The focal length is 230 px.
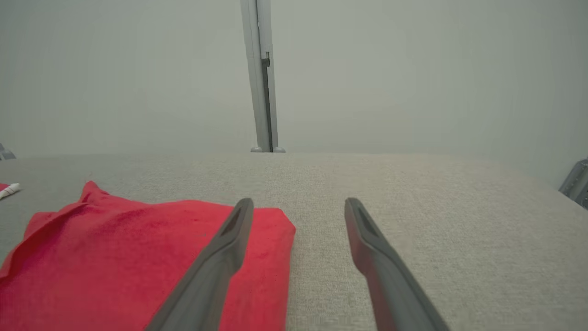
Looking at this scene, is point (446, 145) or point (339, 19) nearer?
point (339, 19)

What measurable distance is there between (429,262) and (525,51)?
652 mm

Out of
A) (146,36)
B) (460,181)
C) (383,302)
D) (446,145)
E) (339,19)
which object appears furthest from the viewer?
(446,145)

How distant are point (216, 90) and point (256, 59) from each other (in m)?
0.142

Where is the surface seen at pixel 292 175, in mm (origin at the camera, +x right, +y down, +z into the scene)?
(-1, -11, 307)

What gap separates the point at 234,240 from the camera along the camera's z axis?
83 millimetres

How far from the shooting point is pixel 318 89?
2.006 ft

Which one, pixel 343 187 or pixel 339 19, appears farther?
pixel 339 19

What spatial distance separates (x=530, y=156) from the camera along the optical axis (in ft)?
2.047

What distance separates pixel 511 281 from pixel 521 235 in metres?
0.073

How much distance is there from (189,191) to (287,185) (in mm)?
117

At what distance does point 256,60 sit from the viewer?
1.946 ft

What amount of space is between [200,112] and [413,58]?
23.20 inches

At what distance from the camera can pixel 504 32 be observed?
0.490 m

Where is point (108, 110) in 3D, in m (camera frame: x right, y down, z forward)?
(-0.569, -0.226, 0.690)

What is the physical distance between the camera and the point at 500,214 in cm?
24.2

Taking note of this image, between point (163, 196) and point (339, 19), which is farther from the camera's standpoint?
point (339, 19)

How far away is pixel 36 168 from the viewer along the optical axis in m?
0.363

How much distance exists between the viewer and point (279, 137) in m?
0.700

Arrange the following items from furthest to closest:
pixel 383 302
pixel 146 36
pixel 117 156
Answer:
pixel 146 36
pixel 117 156
pixel 383 302

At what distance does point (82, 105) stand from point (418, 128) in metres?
1.007

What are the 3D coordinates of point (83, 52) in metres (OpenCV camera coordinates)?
(-0.575, -0.362, 0.601)

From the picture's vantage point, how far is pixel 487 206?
0.835ft
